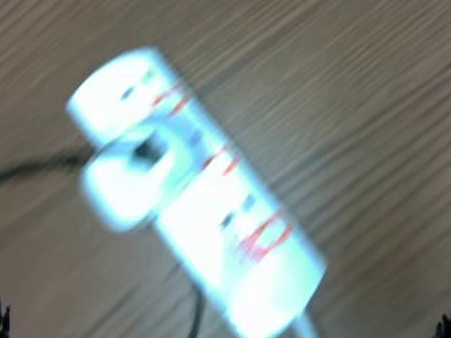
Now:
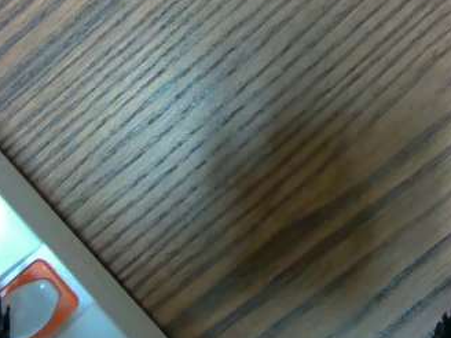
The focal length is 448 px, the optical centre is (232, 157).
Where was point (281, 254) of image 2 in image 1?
[314, 162]
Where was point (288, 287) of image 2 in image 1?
[317, 176]
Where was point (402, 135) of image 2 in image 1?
[367, 116]
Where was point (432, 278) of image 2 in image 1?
[378, 175]
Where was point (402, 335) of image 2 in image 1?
[365, 199]
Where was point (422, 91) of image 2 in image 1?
[376, 99]
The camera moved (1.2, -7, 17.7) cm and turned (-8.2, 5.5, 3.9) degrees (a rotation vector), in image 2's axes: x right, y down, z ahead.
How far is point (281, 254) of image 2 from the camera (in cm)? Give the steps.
In image 1: (314, 162)
Lens distortion: small
With the camera's turn undone = (314, 162) rotated by (8.2, -5.5, -3.9) degrees = (269, 94)
Shift in y = 94 - 254 = -160 px
Pixels from centre = 94 - 157 = -63 px
Depth = (focal length * move down - pixels from centre * move ahead) / shift = (448 * (-7) - (-63) * 17.7) / (-160) = (-3136 - (-1115.1)) / (-160) = -2020.9 / (-160) = 12.6 cm
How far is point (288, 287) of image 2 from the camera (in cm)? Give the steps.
In image 1: (317, 176)
Lens distortion: small
With the camera's turn undone = (317, 176) rotated by (8.2, -5.5, -3.9) degrees = (272, 108)
Shift in y = 108 - 287 = -179 px
Pixels from centre = 108 - 157 = -49 px
Depth = (focal length * move down - pixels from centre * move ahead) / shift = (448 * (-7) - (-49) * 17.7) / (-179) = (-3136 - (-867.3)) / (-179) = -2268.7 / (-179) = 12.7 cm
